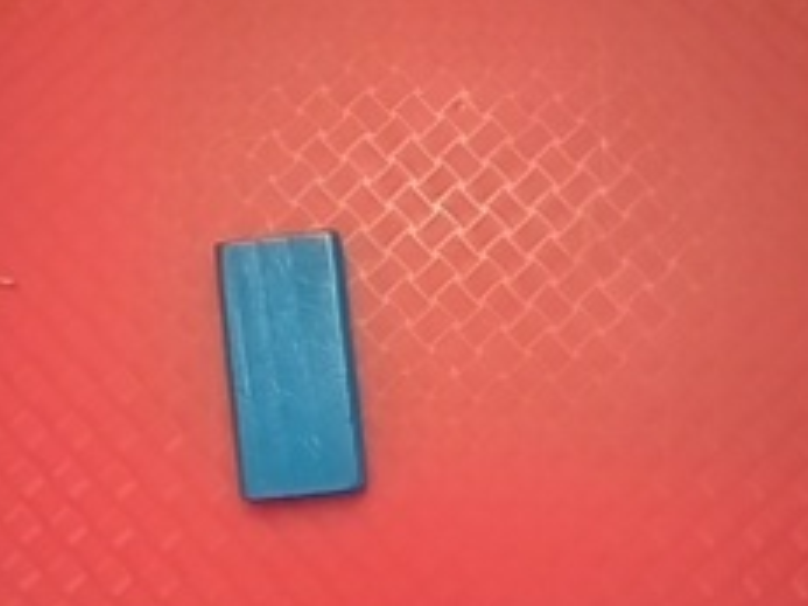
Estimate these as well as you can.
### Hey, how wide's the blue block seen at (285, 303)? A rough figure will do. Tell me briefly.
The blue block seen at (285, 303) is roughly 3 centimetres across.

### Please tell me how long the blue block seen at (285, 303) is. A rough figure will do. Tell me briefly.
Tip to tip, the blue block seen at (285, 303) measures about 6 centimetres.

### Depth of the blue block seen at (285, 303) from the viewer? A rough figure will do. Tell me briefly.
The blue block seen at (285, 303) sits 27 centimetres from the camera.

